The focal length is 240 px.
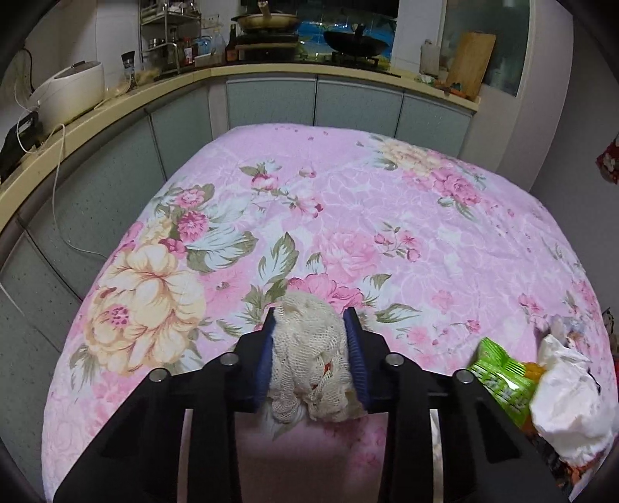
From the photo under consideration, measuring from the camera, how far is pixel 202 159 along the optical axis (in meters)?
0.254

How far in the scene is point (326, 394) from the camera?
8.9 centimetres

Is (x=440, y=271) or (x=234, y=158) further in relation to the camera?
(x=234, y=158)

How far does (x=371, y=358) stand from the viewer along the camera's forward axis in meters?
0.080

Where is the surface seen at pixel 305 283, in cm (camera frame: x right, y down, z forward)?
(-0.3, 1.8, 16.0)

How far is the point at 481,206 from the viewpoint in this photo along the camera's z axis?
0.820ft

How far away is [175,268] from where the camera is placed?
15.8 cm

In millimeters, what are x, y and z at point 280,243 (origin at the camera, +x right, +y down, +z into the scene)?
(-22, -10, 179)

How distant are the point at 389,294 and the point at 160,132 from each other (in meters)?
0.685

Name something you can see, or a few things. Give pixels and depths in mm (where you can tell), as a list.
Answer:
- pink flowered cloth [348,216]: 207 mm
- crumpled cream mesh rag [309,364]
- green wrapper [499,380]
- white plastic bag [569,402]

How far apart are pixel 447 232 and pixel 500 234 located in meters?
0.096

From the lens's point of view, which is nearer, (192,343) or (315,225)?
(192,343)

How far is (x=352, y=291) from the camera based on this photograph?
0.159m

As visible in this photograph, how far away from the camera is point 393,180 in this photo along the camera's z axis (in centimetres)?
25.5

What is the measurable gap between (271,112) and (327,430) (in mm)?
1024

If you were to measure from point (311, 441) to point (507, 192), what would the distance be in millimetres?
446

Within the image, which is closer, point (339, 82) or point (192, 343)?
point (192, 343)

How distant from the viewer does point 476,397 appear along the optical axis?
2.06 inches
